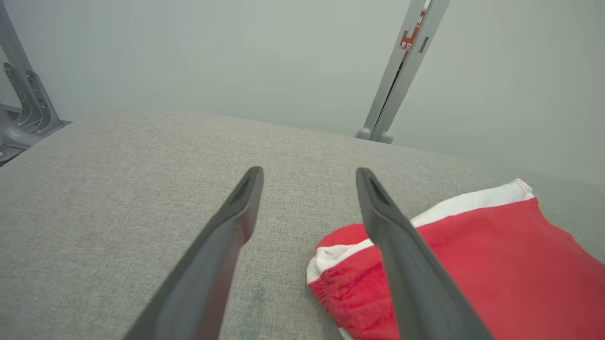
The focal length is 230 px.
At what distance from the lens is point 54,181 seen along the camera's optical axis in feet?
0.700

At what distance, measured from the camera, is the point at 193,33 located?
0.543 metres

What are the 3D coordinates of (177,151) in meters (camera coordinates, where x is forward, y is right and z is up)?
(0.268, -0.145, 0.012)

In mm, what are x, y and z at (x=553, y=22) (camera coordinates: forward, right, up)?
(475, 561, 310)

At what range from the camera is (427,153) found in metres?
0.377

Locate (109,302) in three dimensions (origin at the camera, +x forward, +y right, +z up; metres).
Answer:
(0.146, -0.127, -0.093)

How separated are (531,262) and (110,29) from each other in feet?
2.870

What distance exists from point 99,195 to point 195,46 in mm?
480

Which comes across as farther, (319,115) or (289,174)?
(319,115)

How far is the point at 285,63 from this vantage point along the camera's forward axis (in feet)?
1.881

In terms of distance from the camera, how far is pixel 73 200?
0.199 m

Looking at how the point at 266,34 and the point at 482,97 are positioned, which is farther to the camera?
the point at 482,97

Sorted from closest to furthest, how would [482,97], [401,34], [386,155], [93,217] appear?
[93,217], [386,155], [401,34], [482,97]

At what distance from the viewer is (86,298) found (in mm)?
145

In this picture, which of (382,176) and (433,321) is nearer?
(433,321)

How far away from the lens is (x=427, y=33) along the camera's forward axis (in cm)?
51.4

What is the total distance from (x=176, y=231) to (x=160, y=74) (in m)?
0.578

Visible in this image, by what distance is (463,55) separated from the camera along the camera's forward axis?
535mm

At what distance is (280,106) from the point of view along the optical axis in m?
0.644

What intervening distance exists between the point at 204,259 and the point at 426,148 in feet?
2.497

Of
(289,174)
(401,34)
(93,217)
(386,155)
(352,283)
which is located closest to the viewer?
(352,283)

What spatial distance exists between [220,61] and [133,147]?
39.5 cm
